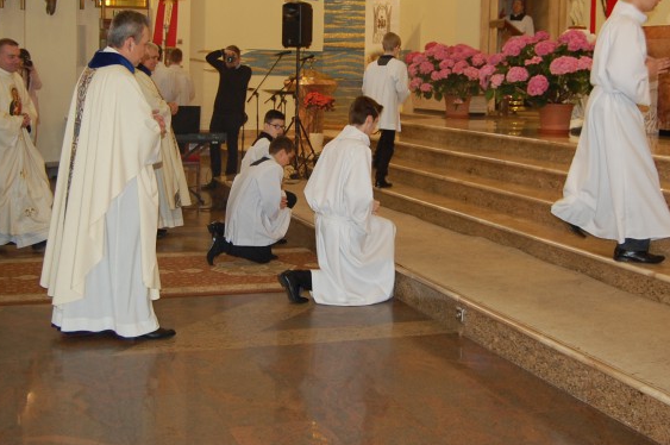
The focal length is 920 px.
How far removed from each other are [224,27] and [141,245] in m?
13.0

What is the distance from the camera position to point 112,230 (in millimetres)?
4983

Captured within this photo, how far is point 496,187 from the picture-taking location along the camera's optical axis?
806cm

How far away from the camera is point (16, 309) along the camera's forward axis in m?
5.76

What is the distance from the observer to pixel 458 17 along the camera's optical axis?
14.5 meters

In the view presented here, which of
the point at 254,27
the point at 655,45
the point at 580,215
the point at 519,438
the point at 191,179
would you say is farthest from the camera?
the point at 254,27

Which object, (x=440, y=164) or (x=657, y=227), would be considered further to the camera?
(x=440, y=164)

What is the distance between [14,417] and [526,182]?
518cm

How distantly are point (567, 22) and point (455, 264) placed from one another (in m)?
9.75

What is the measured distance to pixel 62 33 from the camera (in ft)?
39.2

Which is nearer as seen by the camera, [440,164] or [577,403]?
[577,403]

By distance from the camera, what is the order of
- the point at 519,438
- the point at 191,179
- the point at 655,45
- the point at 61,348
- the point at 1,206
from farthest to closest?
1. the point at 191,179
2. the point at 655,45
3. the point at 1,206
4. the point at 61,348
5. the point at 519,438

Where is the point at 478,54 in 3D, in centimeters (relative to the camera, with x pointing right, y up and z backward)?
(170, 199, -1080)

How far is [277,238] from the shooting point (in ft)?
24.7

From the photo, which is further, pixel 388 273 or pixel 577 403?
pixel 388 273

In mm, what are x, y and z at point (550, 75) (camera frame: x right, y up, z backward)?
(2160, 1478, -9203)

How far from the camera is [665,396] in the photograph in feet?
12.6

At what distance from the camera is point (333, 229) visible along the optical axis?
20.0ft

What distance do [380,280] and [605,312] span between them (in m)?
1.61

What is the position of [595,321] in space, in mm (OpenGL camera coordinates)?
(1378, -522, -4945)

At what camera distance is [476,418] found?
4.13 metres

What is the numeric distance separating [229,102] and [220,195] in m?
1.45

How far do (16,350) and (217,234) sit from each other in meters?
2.58
